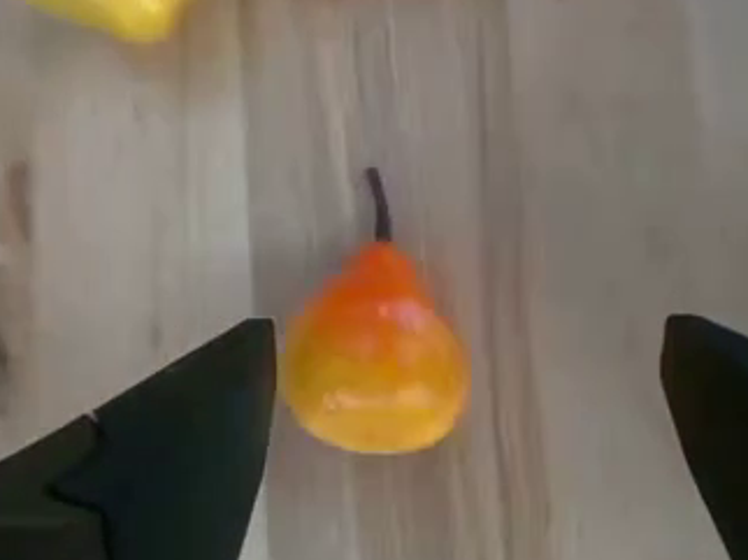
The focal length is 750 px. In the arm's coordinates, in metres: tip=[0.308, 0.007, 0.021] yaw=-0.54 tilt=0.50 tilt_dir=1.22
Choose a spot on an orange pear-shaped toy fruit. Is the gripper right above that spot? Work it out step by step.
Orange pear-shaped toy fruit: at (375, 379)
Going straight down, the gripper lands at: (487, 333)
Offset right in the image ≈ -0.017 m
Offset up in the image ≈ -0.007 m
Image right, in the arm's axes = (cos(yaw), sin(yaw)) = (cos(-0.54), sin(-0.54)) = (0.858, -0.514)
Image up, in the arm's axes = (-sin(yaw), cos(yaw)) = (0.514, 0.858)
Move = offset right × image right + offset up × image up = -0.017 × (0.858, -0.514) + (-0.007) × (0.514, 0.858) = (-0.018, 0.003) m
Goal = tip + move = (0.308, 0.007) + (-0.018, 0.003) = (0.290, 0.010) m
Length of the move = √((-0.018)² + 0.003²) = 0.018 m
Lined up (within 0.02 m)? 0.018 < 0.02, so yes
